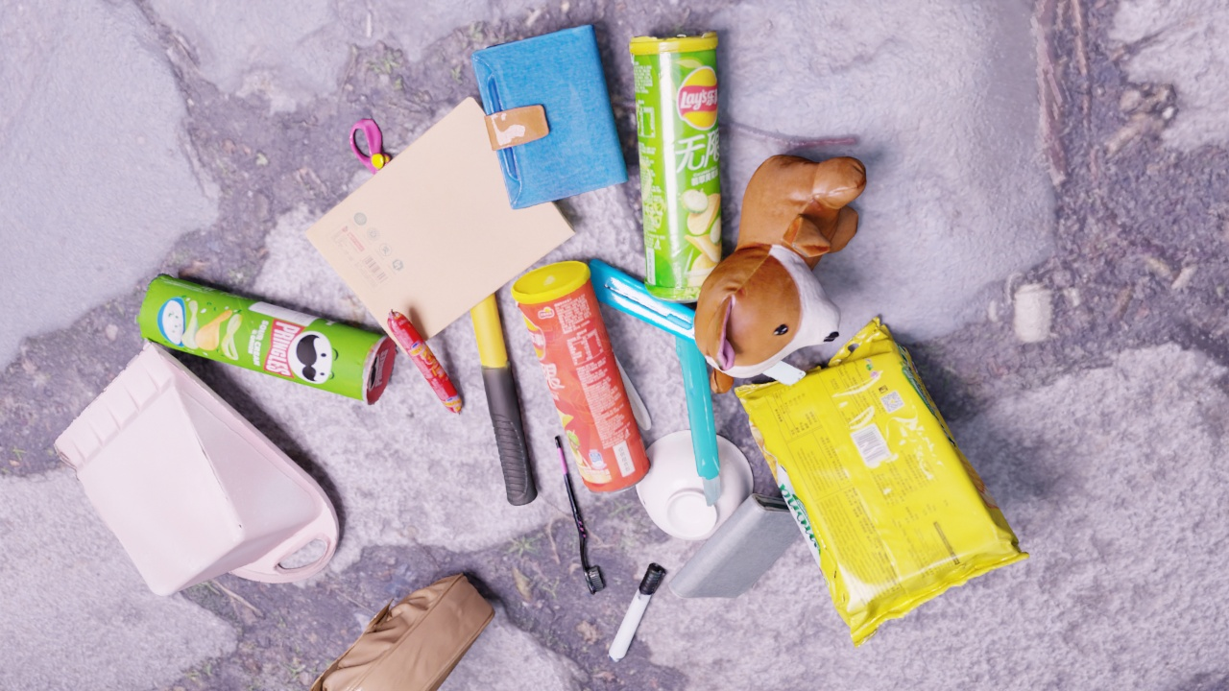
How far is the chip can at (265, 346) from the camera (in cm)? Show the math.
Edges: (142, 303), (391, 373)
Real size across the line of sight ≈ 25.1 cm
Size in the image = √((391 - 142)² + (373 - 303)²) = 259 px
Focal length ≈ 880 px
Depth = focal length × real size / size in the image = 880 × 25.1 / 259 = 85.3 cm
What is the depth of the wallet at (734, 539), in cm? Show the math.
Edges: (780, 497), (683, 598)
Real size across the line of sight ≈ 13.7 cm
Size in the image = √((780 - 683)² + (598 - 497)²) = 140 px
Depth = focal length × real size / size in the image = 880 × 13.7 / 140 = 86.1 cm
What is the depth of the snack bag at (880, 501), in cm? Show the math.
Edges: (817, 367), (939, 595)
Real size across the line of sight ≈ 22.0 cm
Size in the image = √((939 - 817)² + (595 - 367)²) = 259 px
Depth = focal length × real size / size in the image = 880 × 22.0 / 259 = 74.7 cm
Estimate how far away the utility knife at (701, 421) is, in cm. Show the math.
Edges: (686, 338), (715, 503)
Real size across the line of sight ≈ 15.6 cm
Size in the image = √((715 - 686)² + (503 - 338)²) = 168 px
Depth = focal length × real size / size in the image = 880 × 15.6 / 168 = 81.7 cm
